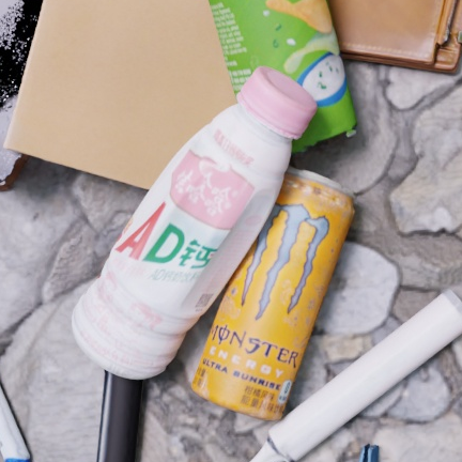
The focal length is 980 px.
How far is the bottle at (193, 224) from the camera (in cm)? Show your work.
Edges: (292, 80), (101, 368)
Actual size: about 19.9 cm
Apparent size = sqrt((292 - 101)^2 + (368 - 80)^2) = 346 px
Distance from the camera = focal length * actual size / apparent size = 980 * 19.9 / 346 = 56.4 cm
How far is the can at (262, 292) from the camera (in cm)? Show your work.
Edges: (317, 173), (233, 410)
Actual size: about 15.1 cm
Apparent size = sqrt((317 - 233)^2 + (410 - 173)^2) = 251 px
Distance from the camera = focal length * actual size / apparent size = 980 * 15.1 / 251 = 59.0 cm
